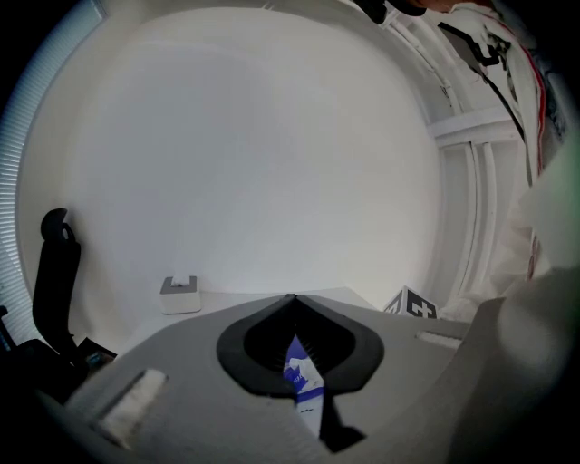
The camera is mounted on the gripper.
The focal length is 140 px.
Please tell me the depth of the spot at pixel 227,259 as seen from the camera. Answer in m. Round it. 0.46 meters
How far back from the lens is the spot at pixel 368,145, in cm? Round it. 55 centimeters
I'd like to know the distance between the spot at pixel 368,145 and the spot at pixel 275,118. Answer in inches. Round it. 18 inches
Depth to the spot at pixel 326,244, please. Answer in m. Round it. 0.56 meters
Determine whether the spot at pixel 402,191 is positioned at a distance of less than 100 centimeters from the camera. yep
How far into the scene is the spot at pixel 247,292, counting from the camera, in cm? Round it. 50 centimeters
